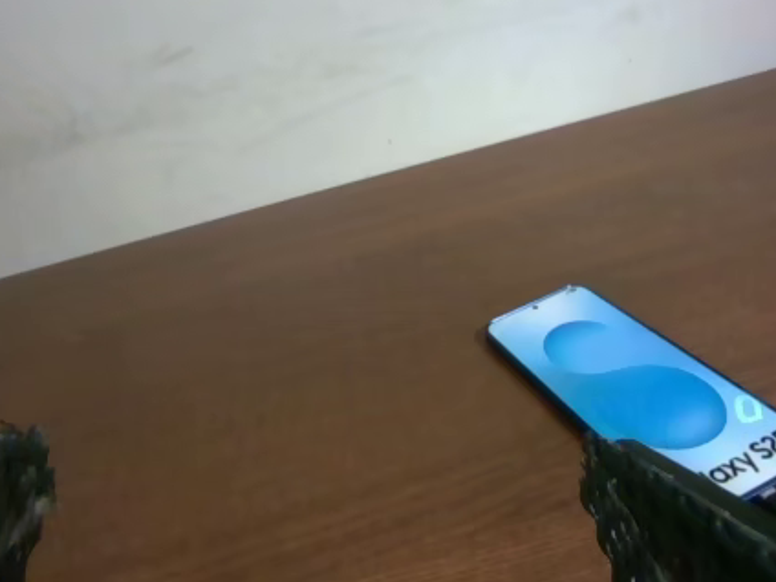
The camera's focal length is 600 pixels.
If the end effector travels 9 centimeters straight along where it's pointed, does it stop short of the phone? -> Yes.
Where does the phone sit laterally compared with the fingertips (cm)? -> Right 16 centimeters.
